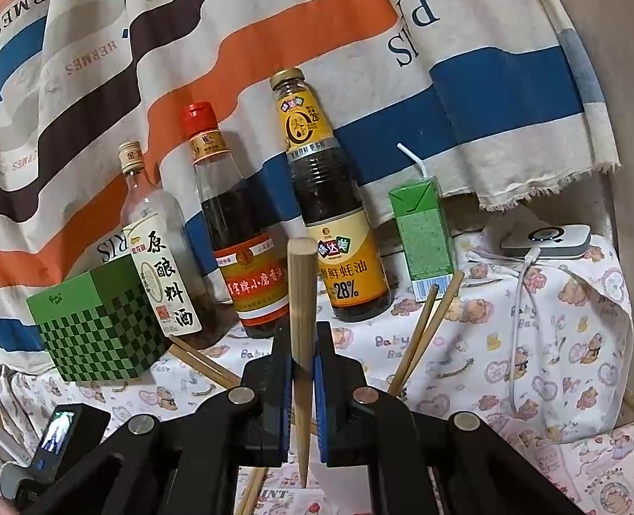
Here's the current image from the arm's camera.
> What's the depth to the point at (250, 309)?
32.3 cm
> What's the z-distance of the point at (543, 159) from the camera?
19.7 cm
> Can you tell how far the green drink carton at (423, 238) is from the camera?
27.3 cm
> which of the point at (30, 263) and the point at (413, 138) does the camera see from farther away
the point at (30, 263)
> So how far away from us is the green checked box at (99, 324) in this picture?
29.9 cm
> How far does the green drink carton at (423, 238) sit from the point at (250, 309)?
18.1 cm
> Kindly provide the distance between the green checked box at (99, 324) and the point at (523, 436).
44.8 cm
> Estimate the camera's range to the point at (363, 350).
28.6 cm
